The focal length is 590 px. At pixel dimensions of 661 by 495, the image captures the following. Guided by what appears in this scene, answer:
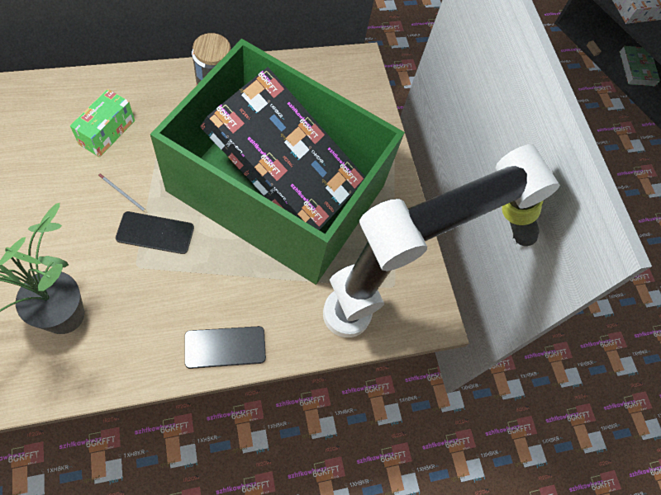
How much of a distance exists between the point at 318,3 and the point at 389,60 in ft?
3.017

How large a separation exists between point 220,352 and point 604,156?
1847 mm

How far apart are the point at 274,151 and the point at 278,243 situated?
187 millimetres

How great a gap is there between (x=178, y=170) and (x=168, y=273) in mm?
221

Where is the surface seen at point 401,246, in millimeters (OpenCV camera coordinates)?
(105, -2, 874)

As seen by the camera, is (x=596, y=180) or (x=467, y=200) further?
(x=596, y=180)

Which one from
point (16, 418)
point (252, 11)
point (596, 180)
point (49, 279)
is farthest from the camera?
point (252, 11)

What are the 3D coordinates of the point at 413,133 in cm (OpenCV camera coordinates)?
(25.9, -35.6, 184.9)

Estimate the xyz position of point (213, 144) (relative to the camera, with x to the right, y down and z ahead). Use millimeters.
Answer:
(-274, -241, 1391)

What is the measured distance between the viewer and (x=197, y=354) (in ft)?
3.875

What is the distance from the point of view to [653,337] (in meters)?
2.056

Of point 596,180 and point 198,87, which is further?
point 198,87

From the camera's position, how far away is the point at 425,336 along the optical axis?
126.1 centimetres

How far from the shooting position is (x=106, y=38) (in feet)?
4.996

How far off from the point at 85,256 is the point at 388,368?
103.0cm

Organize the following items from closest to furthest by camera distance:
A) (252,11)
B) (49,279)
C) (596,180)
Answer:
(49,279) → (596,180) → (252,11)

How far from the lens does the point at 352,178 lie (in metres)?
1.272

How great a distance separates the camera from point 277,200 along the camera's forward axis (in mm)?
1210

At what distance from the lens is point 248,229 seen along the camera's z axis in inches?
48.83

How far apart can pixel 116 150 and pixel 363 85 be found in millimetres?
629

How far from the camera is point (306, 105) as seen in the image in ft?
4.233

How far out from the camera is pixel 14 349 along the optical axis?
1.153 meters
